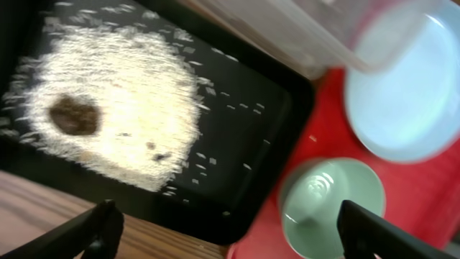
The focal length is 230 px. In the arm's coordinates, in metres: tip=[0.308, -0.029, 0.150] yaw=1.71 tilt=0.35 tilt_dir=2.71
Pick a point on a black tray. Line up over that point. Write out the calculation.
Black tray: pixel (211, 208)
Where the gripper would land: (201, 137)
Gap right in the picture ≈ 0.011 m
Gap up in the picture ≈ -0.085 m
Picture right, in the arm's axes = (cos(yaw), sin(yaw)) = (cos(1.71), sin(1.71)) = (-0.139, 0.990)
Picture up, in the arm's axes = (-sin(yaw), cos(yaw)) = (-0.990, -0.139)
Move = gap right * picture right + gap up * picture up = 0.011 * (-0.139, 0.990) + (-0.085) * (-0.990, -0.139) = (0.083, 0.023) m
Target = tip + move = (0.308, -0.029) + (0.083, 0.023) = (0.391, -0.006) m
Length of the move = sqrt(0.083^2 + 0.023^2) = 0.086 m
Lined up before moving (within 0.02 m)? 0.086 >= 0.02, so no
